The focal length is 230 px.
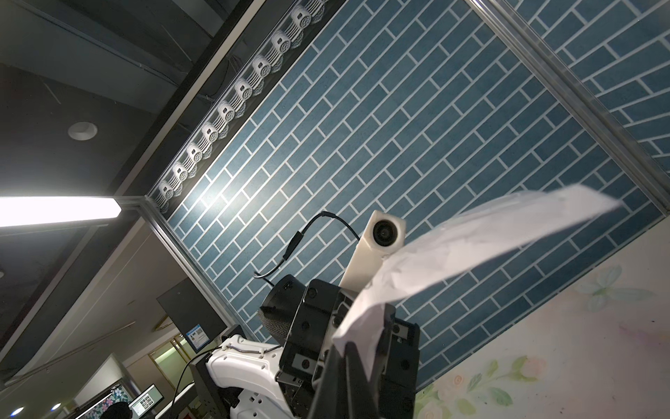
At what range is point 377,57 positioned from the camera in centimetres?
60.1

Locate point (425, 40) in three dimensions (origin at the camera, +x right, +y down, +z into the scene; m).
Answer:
(0.214, -0.405, 0.578)

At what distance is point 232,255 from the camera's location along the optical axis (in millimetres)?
729

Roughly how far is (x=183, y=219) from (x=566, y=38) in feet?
3.45

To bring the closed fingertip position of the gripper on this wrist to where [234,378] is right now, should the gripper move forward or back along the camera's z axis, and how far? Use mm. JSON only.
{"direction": "forward", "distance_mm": 244}

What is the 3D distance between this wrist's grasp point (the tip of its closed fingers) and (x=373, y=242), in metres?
0.11

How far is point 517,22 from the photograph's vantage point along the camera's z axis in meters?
0.52

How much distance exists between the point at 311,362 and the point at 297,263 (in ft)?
1.72

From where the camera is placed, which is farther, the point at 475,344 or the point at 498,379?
the point at 475,344

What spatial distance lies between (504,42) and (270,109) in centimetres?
59.6

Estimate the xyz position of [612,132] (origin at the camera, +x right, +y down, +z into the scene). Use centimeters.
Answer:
(59.4, -17.2, 51.0)

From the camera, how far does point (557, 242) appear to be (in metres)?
0.56

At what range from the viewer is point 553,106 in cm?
54.2

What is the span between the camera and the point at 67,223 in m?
0.56

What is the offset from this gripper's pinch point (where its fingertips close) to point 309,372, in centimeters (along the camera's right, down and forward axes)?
(-2.2, 5.7, 8.1)

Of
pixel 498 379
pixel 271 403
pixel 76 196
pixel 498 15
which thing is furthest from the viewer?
pixel 76 196

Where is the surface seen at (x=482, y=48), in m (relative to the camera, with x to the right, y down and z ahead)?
(0.342, -0.373, 0.558)

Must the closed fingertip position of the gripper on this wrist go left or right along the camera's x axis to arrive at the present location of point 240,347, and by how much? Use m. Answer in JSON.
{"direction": "left", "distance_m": 0.145}

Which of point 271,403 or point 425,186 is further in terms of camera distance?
point 425,186

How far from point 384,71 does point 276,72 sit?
11.49 inches

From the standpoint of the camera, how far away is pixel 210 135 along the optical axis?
0.70 metres

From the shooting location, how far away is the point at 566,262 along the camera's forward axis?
22.16 inches

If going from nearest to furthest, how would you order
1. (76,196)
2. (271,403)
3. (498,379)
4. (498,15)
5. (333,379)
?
(333,379) < (271,403) < (498,379) < (498,15) < (76,196)

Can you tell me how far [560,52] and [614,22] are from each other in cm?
11.0

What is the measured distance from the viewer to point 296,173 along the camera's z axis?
665mm

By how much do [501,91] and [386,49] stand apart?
0.29m

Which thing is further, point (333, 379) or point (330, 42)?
point (330, 42)
